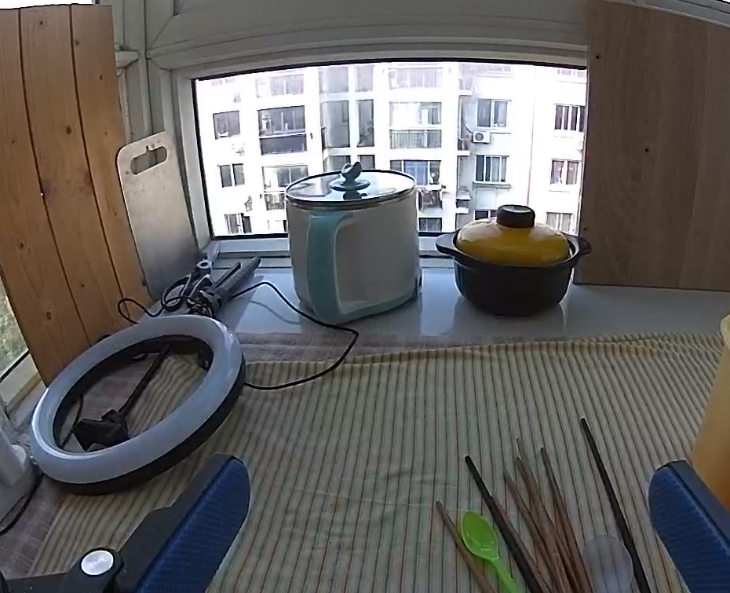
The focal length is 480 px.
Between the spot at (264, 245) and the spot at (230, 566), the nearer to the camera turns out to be the spot at (230, 566).
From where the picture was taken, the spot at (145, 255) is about 26.0 inches away.
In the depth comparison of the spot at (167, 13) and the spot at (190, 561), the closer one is the spot at (190, 561).
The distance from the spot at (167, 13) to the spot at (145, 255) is 13.9 inches.
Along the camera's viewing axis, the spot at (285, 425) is 17.0 inches out.
